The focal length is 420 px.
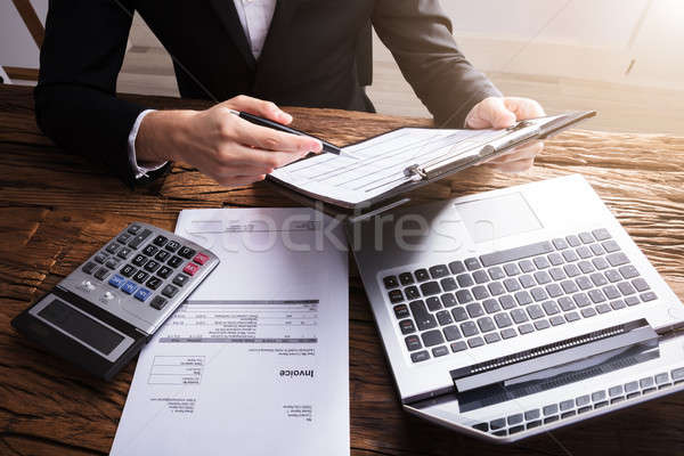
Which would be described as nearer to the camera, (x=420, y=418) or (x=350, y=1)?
(x=420, y=418)

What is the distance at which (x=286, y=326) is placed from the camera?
51 cm

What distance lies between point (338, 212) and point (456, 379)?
0.73 ft

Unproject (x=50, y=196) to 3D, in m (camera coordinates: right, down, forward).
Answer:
(-0.45, -0.05, 0.66)

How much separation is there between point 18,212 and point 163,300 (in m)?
0.31

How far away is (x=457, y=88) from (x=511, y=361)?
0.51 meters

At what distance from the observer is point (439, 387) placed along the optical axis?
0.44m

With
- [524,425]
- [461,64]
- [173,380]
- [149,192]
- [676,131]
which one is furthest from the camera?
[676,131]

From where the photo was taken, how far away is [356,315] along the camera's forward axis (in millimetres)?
526

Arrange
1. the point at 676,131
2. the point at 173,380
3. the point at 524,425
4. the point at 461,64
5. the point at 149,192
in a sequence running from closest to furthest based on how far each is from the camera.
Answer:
the point at 524,425, the point at 173,380, the point at 149,192, the point at 461,64, the point at 676,131

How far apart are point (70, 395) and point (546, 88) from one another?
85.3 inches

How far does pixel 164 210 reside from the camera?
641 mm

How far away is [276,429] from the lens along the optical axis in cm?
44

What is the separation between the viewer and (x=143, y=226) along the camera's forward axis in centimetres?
59

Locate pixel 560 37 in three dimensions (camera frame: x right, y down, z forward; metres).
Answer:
(1.02, -0.89, 1.98)

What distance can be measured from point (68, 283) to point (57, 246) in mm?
98

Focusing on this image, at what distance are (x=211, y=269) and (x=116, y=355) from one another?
5.8 inches

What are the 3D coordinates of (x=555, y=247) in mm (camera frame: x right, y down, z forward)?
(268, 25, 532)

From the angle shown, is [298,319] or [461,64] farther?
[461,64]

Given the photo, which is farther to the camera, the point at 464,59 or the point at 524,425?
the point at 464,59

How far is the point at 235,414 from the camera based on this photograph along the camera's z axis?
449 mm

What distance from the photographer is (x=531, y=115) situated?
647mm

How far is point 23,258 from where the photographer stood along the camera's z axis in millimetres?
584
